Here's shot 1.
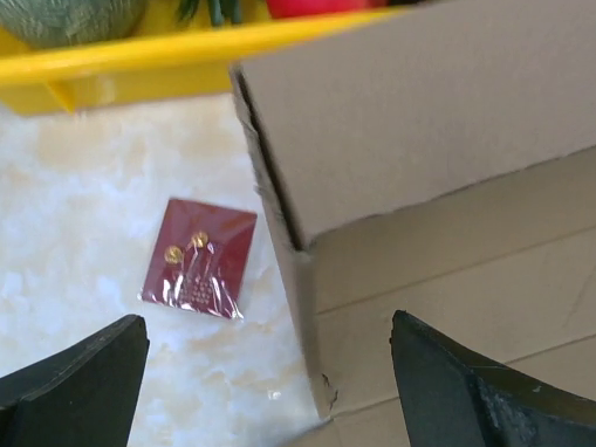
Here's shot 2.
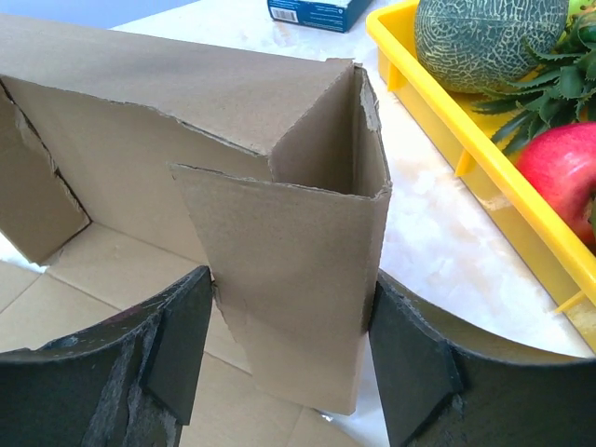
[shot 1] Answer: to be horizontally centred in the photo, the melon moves right.
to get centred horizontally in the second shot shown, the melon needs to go left.
